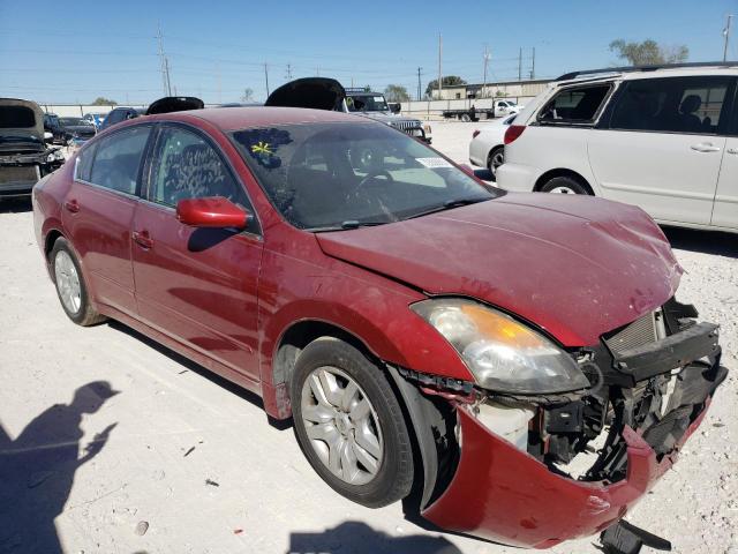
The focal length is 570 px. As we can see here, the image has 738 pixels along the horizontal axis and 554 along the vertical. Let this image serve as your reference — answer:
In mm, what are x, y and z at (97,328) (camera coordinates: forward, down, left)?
(4633, 416, 2204)

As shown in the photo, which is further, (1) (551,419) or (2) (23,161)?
(2) (23,161)

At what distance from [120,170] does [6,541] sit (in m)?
2.37

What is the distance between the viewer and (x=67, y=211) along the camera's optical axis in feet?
13.9

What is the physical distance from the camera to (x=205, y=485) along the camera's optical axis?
8.86 feet

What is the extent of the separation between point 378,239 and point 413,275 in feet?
1.17

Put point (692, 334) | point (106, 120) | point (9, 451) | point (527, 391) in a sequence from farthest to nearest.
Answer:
1. point (106, 120)
2. point (9, 451)
3. point (692, 334)
4. point (527, 391)

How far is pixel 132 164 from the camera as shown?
3756 mm

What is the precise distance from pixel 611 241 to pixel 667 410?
2.48ft

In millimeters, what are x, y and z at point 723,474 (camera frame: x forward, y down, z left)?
(2594, 899, -1611)

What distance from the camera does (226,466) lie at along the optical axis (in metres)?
2.82

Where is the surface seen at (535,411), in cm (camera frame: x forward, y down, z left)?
(206, 49, -60)

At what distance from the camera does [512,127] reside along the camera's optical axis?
6.94 m

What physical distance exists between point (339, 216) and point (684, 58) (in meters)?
73.6

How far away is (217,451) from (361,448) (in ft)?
3.09

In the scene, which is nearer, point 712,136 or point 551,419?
point 551,419

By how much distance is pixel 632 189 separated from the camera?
5973mm

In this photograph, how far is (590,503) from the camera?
1.86 metres

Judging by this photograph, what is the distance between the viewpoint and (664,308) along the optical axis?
2.65 metres

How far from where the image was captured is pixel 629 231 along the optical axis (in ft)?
9.13

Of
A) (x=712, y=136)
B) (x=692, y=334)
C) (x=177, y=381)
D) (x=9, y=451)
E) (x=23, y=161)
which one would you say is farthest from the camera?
(x=23, y=161)

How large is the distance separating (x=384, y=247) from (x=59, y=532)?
6.00ft
